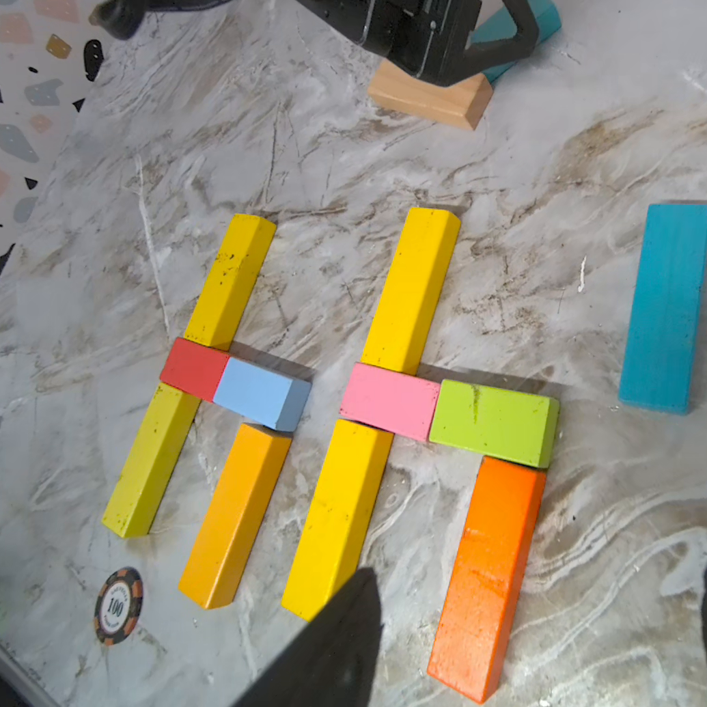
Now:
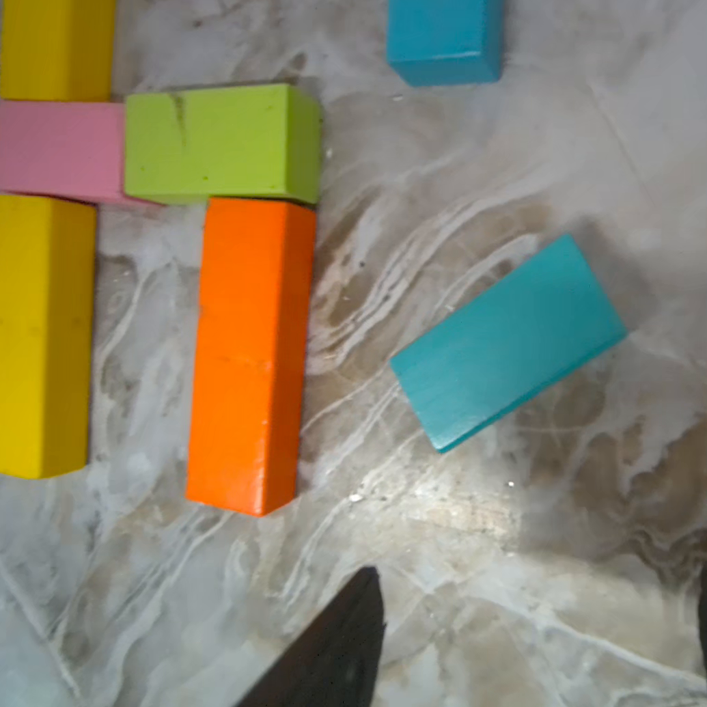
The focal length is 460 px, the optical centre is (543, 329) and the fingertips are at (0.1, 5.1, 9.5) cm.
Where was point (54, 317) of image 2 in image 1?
[358, 509]
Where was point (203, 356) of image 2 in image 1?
[459, 567]
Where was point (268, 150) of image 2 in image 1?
[531, 437]
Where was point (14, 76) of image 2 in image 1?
[372, 351]
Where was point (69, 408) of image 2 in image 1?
[347, 573]
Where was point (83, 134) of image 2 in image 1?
[409, 396]
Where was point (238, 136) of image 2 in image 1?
[512, 424]
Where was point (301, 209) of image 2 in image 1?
[542, 474]
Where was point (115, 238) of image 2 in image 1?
[401, 455]
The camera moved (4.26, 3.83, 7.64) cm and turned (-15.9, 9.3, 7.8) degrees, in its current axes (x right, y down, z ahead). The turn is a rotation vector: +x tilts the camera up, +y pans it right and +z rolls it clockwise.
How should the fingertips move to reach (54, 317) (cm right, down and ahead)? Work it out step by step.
In image 1: (358, 509)
Lens distortion: small
With the camera's turn undone = (358, 509) rotated by (15.9, -9.3, -7.8) degrees = (301, 409)
Shift in x = 301 − 54 = 247 px
Pixels from centre = 301 − 543 = -242 px
Depth = (focal length × move right − pixels from centre × move ahead) ÷ shift = (460 × 4.26 − (-242) × 7.64) ÷ 247 = (1959.6 − (-1848.88)) ÷ 247 = 3808.48 ÷ 247 = 15.4 cm
Right of the camera = (x − centre x) × depth ÷ focal length = (54 − 543) × 15.4 ÷ 460 = -16.4 cm
Down from the camera = (y − centre y) × depth ÷ focal length = (317 − 329) × 15.4 ÷ 460 = -0.4 cm
Offset = (right, down, depth) − fingertips = (-16.4, -0.4, 15.4) − (0.1, 5.1, 9.5) = (-16.5, -5.5, 5.9) cm
Would the fingertips close on that exact spot? no
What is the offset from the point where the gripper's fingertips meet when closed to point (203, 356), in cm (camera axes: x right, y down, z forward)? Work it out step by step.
In image 1: (459, 567)
Lens distortion: small
With the camera's turn undone = (459, 567) rotated by (15.9, -9.3, -7.8) degrees = (414, 441)
Shift in x = 414 − 203 = 211 px
Pixels from centre = 414 − 543 = -129 px
Depth = (focal length × move right − pixels from centre × move ahead) ÷ shift = (460 × 4.26 − (-129) × 7.64) ÷ 211 = (1959.6 − (-985.56)) ÷ 211 = 2945.16 ÷ 211 = 14.0 cm
Right of the camera = (x − centre x) × depth ÷ focal length = (203 − 543) × 14.0 ÷ 460 = -10.3 cm
Down from the camera = (y − centre y) × depth ÷ focal length = (356 − 329) × 14.0 ÷ 460 = 0.8 cm
Offset = (right, down, depth) − fingertips = (-10.3, 0.8, 14.0) − (0.1, 5.1, 9.5) = (-10.4, -4.3, 4.5) cm
Would the fingertips close on that exact spot? no
